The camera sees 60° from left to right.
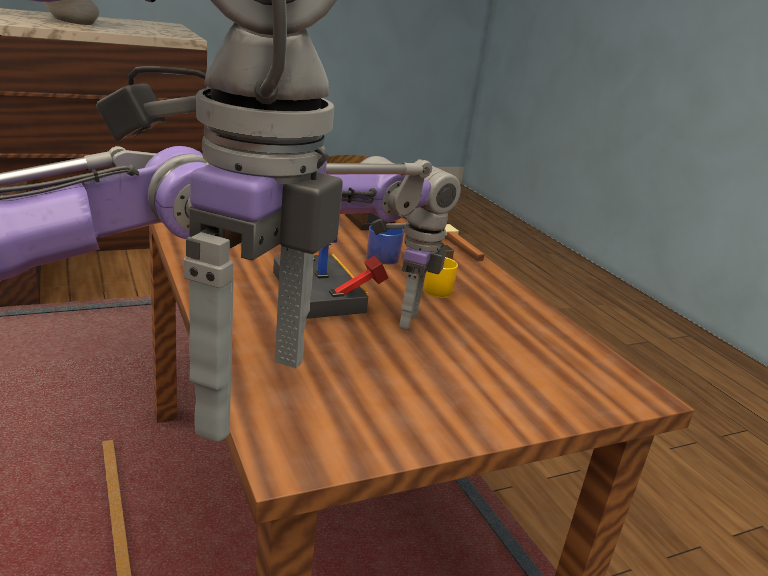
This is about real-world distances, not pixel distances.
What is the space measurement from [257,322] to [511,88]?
12.255 feet

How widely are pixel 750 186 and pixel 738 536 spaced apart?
1.645 meters

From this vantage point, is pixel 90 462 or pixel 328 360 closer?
pixel 328 360

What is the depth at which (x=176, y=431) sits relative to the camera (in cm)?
204.6

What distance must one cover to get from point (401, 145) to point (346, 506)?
333.4cm

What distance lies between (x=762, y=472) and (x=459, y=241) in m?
1.454

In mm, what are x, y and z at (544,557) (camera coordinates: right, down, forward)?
(421, 706, 1759)

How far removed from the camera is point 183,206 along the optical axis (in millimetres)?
814

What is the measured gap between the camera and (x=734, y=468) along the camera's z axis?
2235 millimetres

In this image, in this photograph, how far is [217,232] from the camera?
0.339 m

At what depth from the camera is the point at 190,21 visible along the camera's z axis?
3.857 metres

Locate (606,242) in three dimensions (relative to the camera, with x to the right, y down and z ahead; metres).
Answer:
(1.248, -0.255, 3.763)

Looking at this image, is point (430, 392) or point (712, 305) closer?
point (430, 392)

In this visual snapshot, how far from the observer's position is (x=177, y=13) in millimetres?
3812

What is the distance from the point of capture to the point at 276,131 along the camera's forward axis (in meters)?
0.320

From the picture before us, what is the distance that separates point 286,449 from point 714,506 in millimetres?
1710

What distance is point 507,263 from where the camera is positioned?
12.126ft

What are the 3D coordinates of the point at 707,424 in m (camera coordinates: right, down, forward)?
(1.185, 0.500, 2.459)

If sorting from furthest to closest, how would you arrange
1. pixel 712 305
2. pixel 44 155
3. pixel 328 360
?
pixel 712 305
pixel 44 155
pixel 328 360

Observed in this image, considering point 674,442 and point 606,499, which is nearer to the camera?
point 606,499

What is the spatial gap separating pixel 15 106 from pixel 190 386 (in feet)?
4.952

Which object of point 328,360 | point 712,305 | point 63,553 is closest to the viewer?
point 328,360

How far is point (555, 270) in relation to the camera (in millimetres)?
3685
